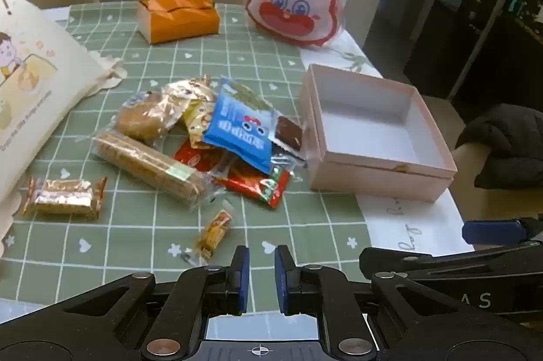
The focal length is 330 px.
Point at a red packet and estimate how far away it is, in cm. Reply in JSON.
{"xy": [227, 168], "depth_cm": 39.0}
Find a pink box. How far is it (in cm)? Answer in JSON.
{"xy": [372, 137], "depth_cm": 49.4}
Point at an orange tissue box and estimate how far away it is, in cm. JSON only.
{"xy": [179, 15], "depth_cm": 55.9}
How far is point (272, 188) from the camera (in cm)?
38.4
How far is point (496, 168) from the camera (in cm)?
57.7
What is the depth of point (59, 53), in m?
0.388
